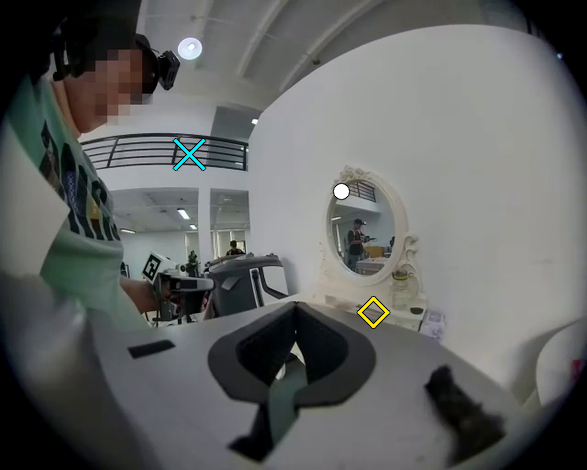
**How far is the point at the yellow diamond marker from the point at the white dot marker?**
75 centimeters

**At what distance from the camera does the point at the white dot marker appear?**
85 centimeters

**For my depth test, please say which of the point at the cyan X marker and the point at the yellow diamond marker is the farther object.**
The point at the cyan X marker

